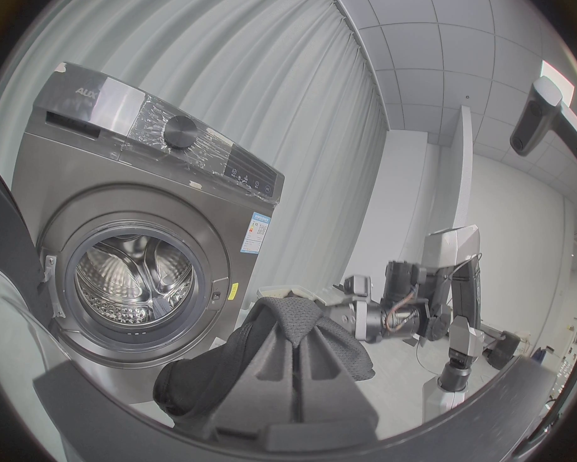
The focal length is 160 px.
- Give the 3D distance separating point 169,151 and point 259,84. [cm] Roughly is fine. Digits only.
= 82
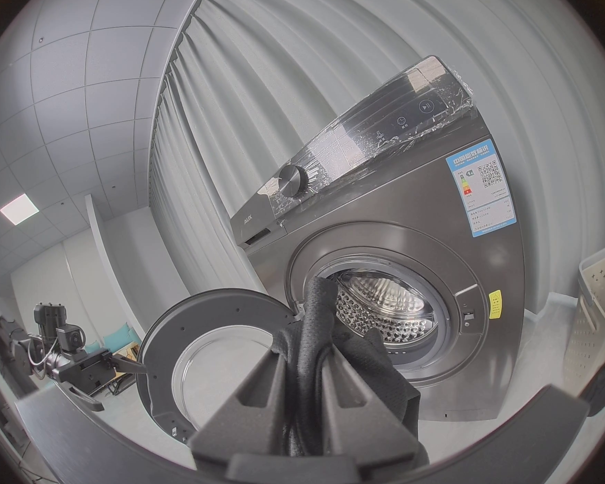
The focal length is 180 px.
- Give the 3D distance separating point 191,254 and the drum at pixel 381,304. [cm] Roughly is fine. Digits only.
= 242
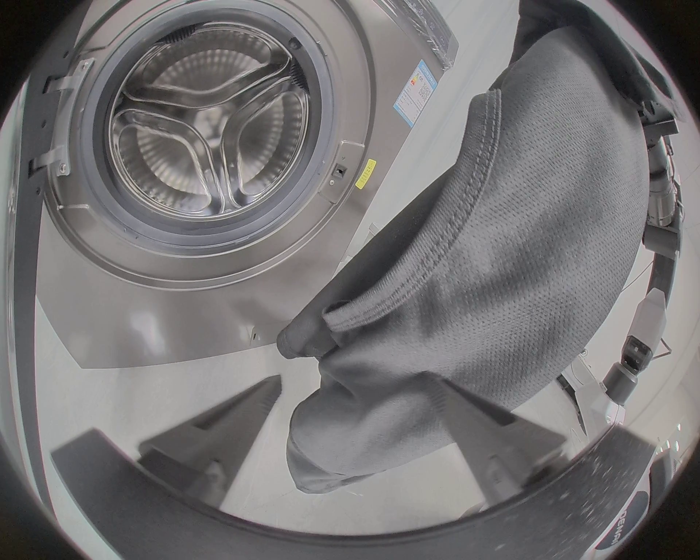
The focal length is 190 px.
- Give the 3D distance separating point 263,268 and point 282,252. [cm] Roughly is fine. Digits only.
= 4
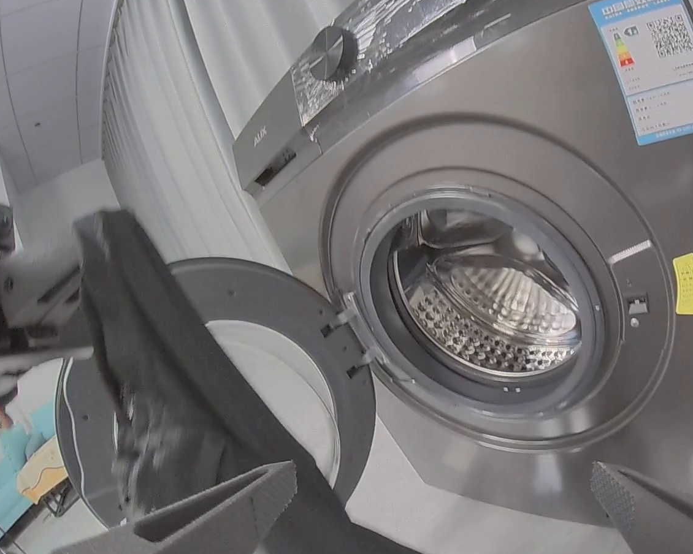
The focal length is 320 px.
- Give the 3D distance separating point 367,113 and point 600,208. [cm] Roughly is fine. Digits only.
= 24
